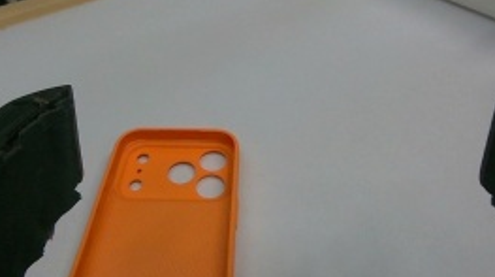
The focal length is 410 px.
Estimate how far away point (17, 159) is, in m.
0.068
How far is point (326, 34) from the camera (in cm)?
37.0
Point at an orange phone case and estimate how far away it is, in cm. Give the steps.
Position in the image: (155, 259)
Edge pixels: (90, 220), (234, 225)
Apparent size = sqrt((234 - 90)^2 + (225 - 220)^2) = 144 px
Actual size ≈ 7.5 cm
Depth = focal length * actual size / apparent size = 410 * 7.5 / 144 = 21.4 cm
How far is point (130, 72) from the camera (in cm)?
32.7
